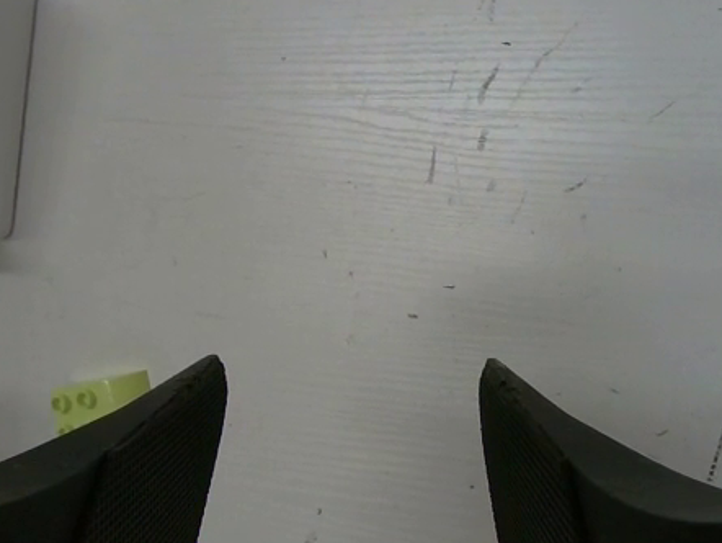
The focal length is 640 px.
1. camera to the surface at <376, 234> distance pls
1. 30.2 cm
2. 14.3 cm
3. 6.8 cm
1
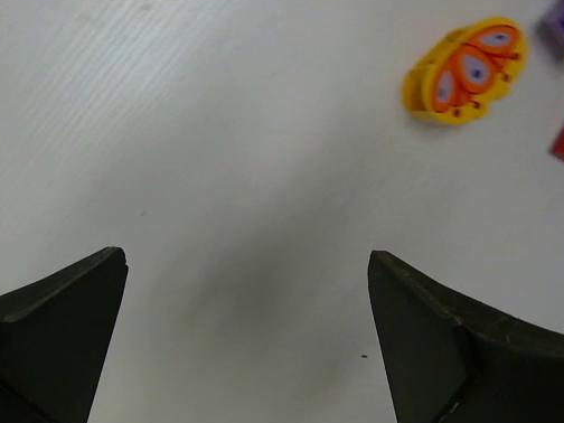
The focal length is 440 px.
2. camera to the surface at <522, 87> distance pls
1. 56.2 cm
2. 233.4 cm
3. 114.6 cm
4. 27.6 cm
4
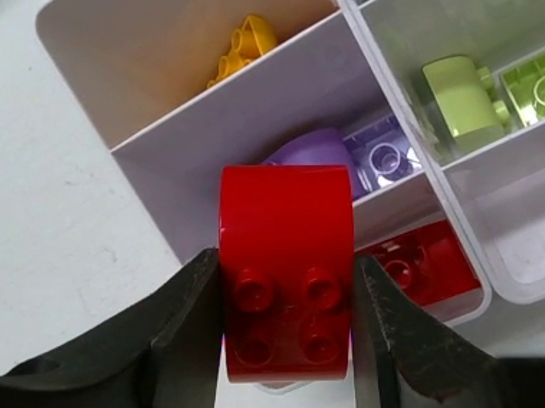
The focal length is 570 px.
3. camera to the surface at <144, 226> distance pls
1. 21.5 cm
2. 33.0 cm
2
